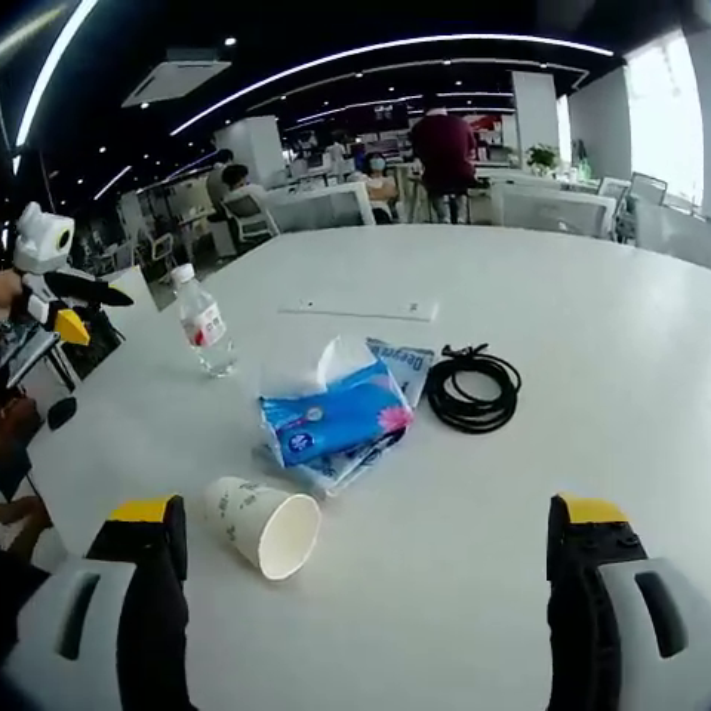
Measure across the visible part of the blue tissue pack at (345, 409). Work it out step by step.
Physical size: about 13.3 cm
Opposite edges: (271, 434), (400, 392)
Size in the image = sqrt((400 - 271)^2 + (434 - 392)^2) = 136 px
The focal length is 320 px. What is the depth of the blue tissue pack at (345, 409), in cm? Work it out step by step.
Depth = focal length * physical size / size in the image = 320 * 13.3 / 136 = 31.3 cm
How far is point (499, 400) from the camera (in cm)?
32.2
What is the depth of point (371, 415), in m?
0.303
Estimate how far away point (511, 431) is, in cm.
30.4
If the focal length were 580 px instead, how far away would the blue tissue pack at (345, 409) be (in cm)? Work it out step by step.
Depth = focal length * physical size / size in the image = 580 * 13.3 / 136 = 56.7 cm
